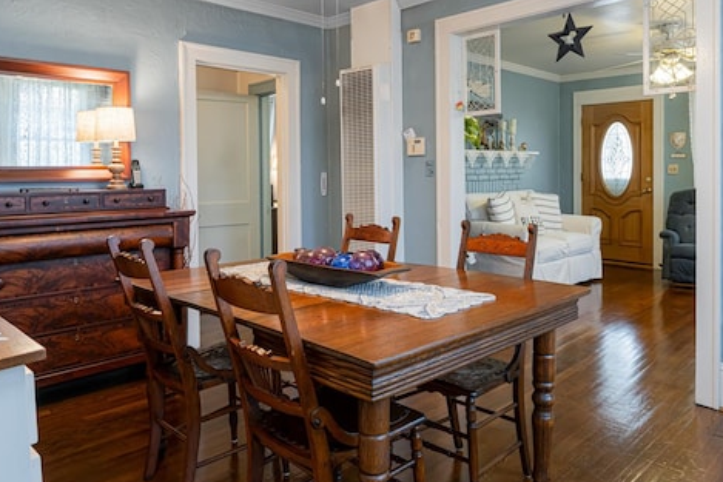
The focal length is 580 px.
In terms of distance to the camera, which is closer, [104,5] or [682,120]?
[104,5]

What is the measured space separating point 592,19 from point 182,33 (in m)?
3.41

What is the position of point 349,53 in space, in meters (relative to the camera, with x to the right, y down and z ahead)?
(-0.09, -1.50, 4.54)

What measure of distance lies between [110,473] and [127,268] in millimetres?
918

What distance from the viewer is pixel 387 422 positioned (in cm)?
141

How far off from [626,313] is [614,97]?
3.57 meters

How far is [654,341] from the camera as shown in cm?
389

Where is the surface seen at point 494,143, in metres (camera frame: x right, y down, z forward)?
(1.54, -1.13, 6.56)

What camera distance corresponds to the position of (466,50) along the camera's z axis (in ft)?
12.8

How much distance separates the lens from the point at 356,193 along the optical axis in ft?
14.2

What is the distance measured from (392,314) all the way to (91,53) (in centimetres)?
283

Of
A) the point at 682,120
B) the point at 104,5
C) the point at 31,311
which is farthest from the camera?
the point at 682,120

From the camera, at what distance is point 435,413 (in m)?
2.82

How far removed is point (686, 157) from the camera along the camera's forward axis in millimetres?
6494

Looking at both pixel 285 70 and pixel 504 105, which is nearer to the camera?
pixel 285 70

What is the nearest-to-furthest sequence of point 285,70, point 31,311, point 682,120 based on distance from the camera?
1. point 31,311
2. point 285,70
3. point 682,120

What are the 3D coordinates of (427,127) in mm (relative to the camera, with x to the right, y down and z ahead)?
(471, -806, 4012)

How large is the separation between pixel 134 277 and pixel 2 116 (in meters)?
1.91

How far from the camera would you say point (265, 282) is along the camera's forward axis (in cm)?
220

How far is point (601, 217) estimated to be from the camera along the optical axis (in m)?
7.37

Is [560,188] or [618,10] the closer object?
[618,10]

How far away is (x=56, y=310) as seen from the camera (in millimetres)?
3051

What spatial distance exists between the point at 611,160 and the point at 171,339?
669 cm
